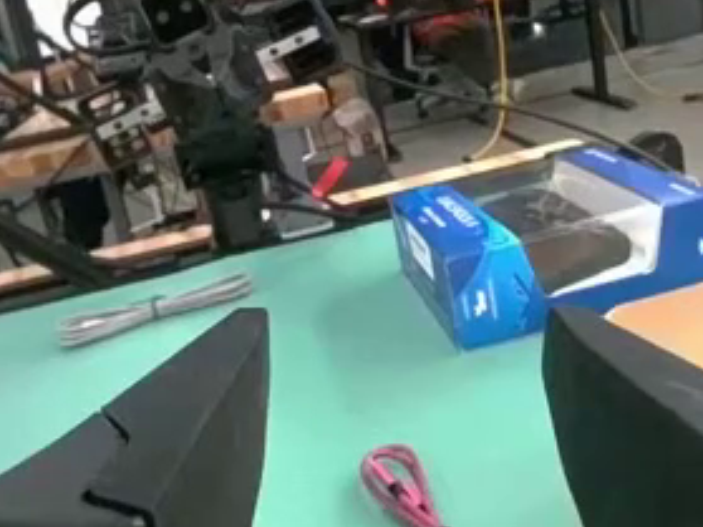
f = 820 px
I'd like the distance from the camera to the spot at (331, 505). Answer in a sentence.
From the lens, the spot at (331, 505) is about 41.2 centimeters away.
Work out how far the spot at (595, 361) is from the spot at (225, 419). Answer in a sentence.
In the real scene, the spot at (595, 361) and the spot at (225, 419) are separated by 3.9 centimeters, point to point.
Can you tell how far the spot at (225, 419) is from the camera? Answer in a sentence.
Judging by eye, the spot at (225, 419) is 8.0 centimeters from the camera.
